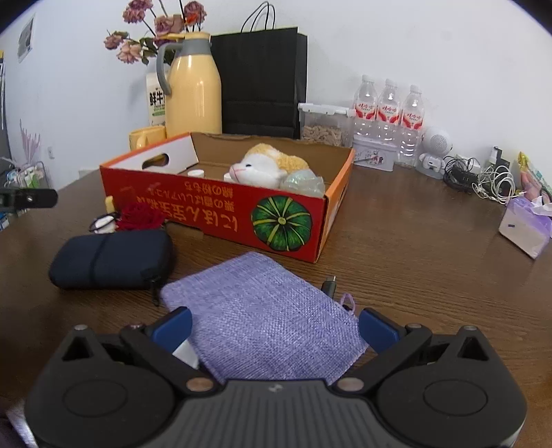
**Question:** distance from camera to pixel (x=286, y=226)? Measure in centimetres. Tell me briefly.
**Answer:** Pixel (x=286, y=226) sits 24 cm from the camera.

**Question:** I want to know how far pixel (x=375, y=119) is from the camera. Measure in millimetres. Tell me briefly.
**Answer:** The distance from the camera to pixel (x=375, y=119) is 551 mm.

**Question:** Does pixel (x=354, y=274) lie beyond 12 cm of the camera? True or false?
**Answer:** true

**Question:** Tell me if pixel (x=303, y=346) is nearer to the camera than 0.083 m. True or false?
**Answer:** false

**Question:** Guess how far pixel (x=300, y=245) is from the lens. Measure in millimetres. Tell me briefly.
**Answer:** The z-distance from the camera to pixel (x=300, y=245) is 242 mm.

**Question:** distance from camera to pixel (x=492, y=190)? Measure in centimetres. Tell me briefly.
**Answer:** The distance between the lens and pixel (x=492, y=190) is 48 cm.

